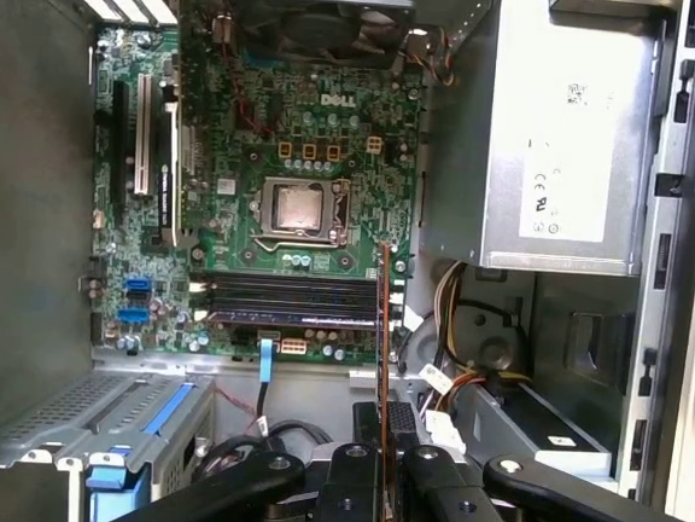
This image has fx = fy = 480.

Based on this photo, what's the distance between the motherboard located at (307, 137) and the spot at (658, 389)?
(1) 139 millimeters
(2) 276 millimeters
2
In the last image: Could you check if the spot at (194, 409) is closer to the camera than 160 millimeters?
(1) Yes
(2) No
2
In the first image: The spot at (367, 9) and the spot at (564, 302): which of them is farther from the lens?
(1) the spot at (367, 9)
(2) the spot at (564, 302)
2
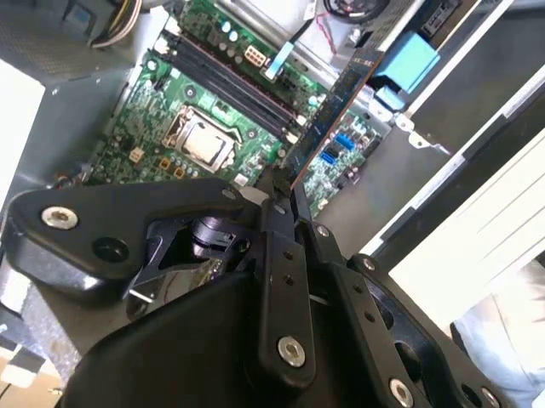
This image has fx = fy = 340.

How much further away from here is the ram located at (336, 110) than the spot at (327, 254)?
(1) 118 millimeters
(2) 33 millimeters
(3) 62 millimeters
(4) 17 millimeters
2
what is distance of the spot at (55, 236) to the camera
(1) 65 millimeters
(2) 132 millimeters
1
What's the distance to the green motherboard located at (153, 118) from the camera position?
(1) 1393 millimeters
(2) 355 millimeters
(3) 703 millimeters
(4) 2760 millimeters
2
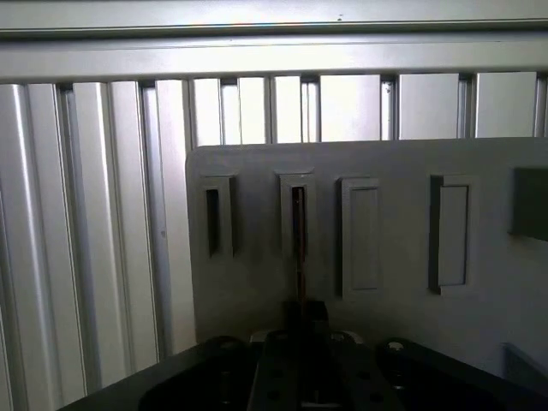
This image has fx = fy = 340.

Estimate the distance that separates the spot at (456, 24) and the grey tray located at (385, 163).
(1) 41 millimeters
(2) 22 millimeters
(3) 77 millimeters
3
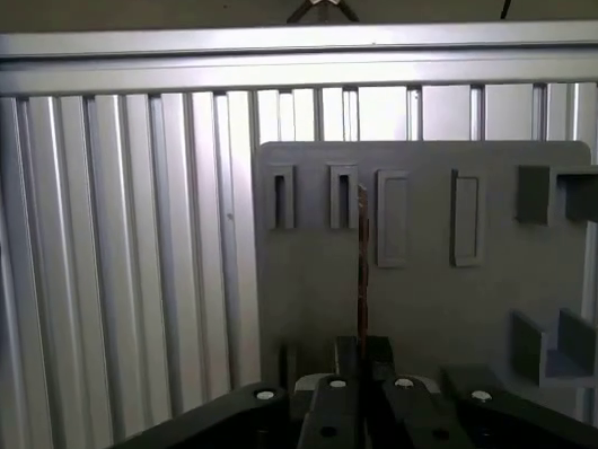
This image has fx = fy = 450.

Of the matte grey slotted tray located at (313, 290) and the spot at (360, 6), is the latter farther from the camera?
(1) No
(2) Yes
2
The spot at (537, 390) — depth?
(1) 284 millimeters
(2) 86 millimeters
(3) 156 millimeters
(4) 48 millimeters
1
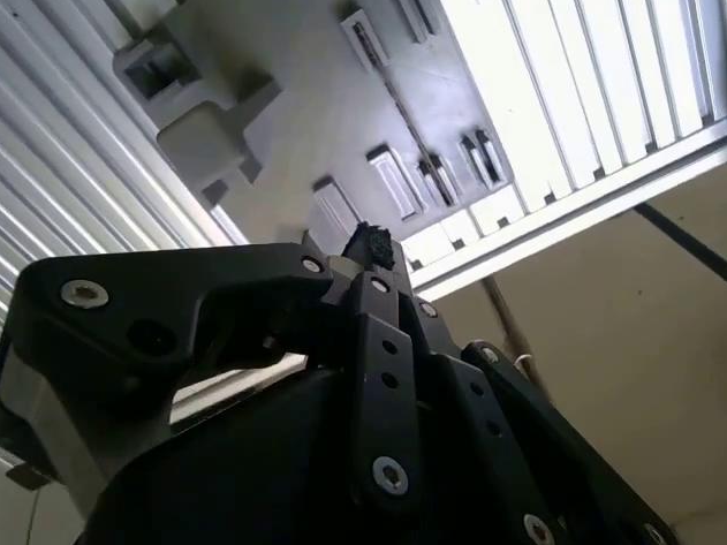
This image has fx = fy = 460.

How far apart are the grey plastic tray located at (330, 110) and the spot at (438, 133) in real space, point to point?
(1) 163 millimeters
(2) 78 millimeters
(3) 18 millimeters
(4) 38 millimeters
2
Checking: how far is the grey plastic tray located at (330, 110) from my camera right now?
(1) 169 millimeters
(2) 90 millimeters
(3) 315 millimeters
3
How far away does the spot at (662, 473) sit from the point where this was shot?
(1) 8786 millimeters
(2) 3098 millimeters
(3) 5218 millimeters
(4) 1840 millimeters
4
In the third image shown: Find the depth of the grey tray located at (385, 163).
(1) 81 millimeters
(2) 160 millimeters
2
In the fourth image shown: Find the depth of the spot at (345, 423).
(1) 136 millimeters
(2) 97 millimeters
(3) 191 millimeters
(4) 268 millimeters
2
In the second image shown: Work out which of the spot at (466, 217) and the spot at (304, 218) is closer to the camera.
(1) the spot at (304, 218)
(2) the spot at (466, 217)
1
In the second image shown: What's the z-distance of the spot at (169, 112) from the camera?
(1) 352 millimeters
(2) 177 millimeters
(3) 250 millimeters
1
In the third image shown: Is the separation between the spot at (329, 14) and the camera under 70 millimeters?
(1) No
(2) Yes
1
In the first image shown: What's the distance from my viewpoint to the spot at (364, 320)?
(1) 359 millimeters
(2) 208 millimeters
1
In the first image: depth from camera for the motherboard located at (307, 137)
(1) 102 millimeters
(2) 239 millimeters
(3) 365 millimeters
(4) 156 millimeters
3
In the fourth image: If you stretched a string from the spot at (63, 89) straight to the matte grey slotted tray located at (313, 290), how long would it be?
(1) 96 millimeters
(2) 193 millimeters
2
